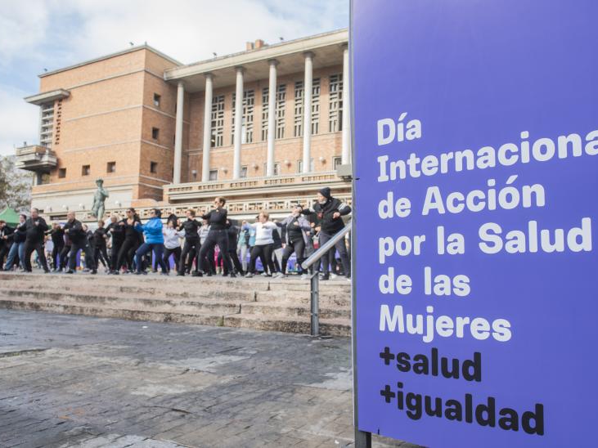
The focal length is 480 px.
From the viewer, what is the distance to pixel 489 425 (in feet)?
5.20

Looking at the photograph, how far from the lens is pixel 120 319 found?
7.98 metres

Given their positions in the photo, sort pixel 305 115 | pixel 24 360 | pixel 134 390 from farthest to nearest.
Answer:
pixel 305 115, pixel 24 360, pixel 134 390

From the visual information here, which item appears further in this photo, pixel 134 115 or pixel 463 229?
pixel 134 115

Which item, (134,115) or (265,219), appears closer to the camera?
(265,219)

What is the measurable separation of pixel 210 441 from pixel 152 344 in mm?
3143

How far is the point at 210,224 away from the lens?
34.4 ft

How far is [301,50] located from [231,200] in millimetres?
12313

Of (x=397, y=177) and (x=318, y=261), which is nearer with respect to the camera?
(x=397, y=177)

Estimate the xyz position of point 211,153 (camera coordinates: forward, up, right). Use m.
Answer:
(42.07, 6.14, -7.59)

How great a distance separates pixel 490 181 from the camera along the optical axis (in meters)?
1.63

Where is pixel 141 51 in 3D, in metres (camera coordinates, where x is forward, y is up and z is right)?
(39.75, 14.17, -12.92)

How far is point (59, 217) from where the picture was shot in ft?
138

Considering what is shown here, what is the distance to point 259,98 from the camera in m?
40.5

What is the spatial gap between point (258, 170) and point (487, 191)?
38590 mm

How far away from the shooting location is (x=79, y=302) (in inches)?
367

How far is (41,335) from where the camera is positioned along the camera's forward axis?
6.09 m

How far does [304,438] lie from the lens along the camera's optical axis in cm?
254

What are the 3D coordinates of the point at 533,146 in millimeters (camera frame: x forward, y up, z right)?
(1544, 248, 752)

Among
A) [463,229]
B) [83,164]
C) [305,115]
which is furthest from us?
[83,164]

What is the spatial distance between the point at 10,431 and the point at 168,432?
2.86ft

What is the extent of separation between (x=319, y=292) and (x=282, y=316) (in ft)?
2.31

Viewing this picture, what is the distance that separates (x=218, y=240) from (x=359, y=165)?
8744mm
